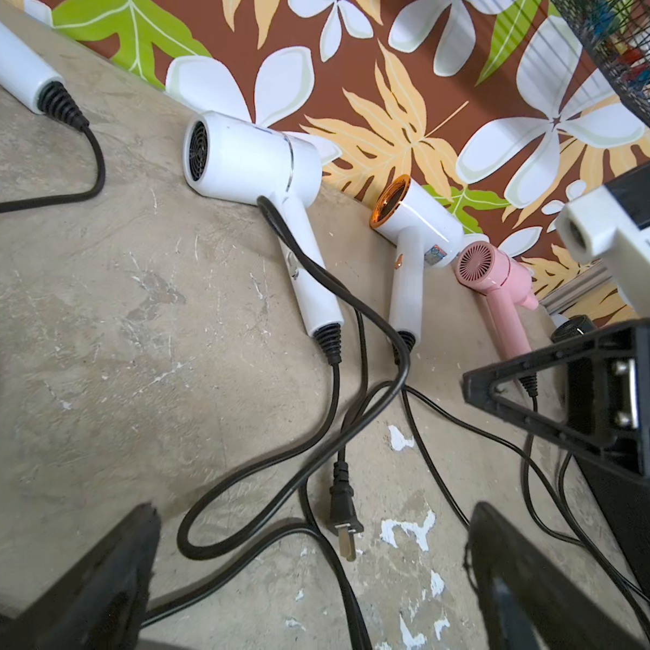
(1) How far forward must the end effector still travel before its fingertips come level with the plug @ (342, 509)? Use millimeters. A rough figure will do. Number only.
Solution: 86
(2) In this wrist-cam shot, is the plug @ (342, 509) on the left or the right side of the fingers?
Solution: right
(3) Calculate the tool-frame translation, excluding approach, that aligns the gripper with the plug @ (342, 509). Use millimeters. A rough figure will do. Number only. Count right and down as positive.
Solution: 15, 108
